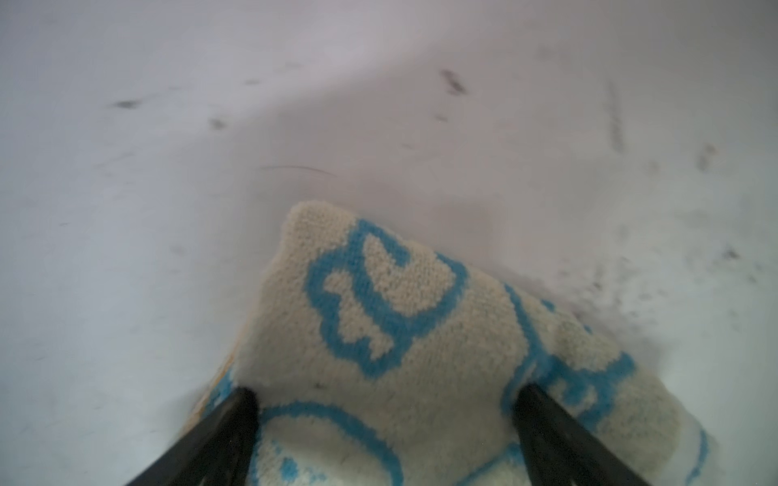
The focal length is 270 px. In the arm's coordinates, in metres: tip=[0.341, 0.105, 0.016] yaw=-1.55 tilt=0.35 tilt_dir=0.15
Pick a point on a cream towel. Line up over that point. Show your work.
Cream towel: at (400, 337)
Going straight down, the gripper lands at: (388, 384)
Offset right in the image: about 0.004 m
Offset up in the image: about 0.022 m
Image right, in the arm's axes = (cos(yaw), sin(yaw)) = (cos(-1.55), sin(-1.55)) = (0.021, -1.000)
Image up, in the arm's axes = (-sin(yaw), cos(yaw)) = (1.000, 0.021)
Move = offset right * image right + offset up * image up = 0.004 * (0.021, -1.000) + 0.022 * (1.000, 0.021) = (0.022, -0.004) m
Target = tip + move = (0.341, 0.105) + (0.022, -0.004) = (0.363, 0.101) m
Length of the move = sqrt(0.022^2 + (-0.004)^2) = 0.022 m
Lined up before the move (within 0.02 m)? 0.022 >= 0.02, so no
